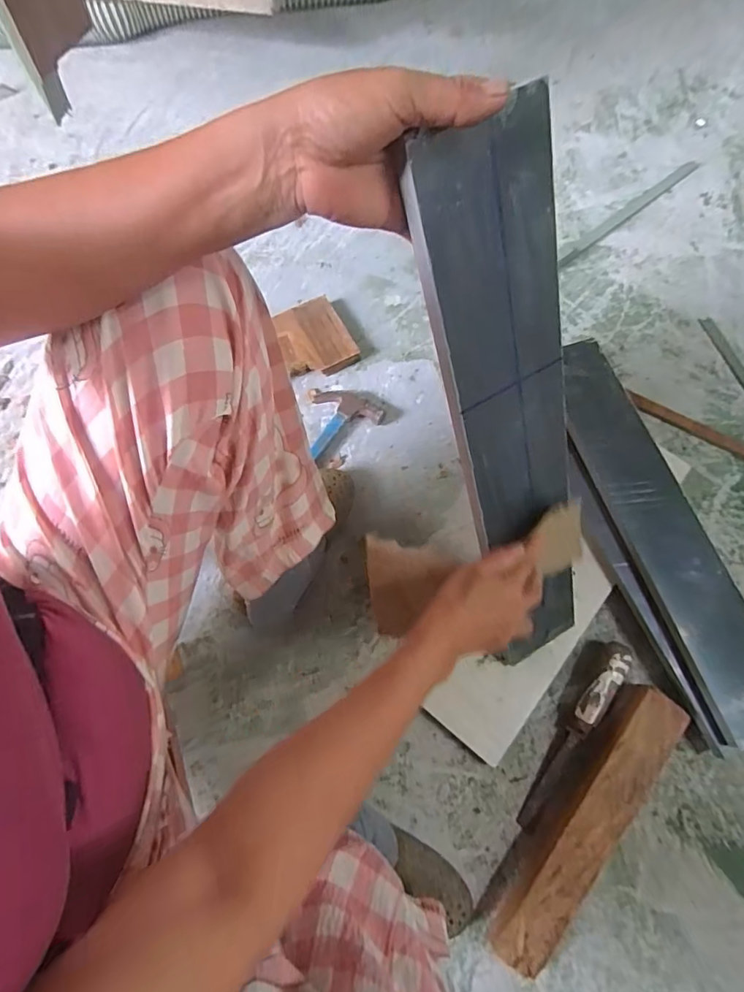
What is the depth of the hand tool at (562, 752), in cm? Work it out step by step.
Edge pixels: (621, 643), (524, 829)
Actual span across the view: about 24.0 cm
Apparent span = sqrt((621 - 524)^2 + (829 - 643)^2) = 210 px
Focal length: about 490 px
Depth = focal length * actual span / apparent span = 490 * 24.0 / 210 = 56.0 cm
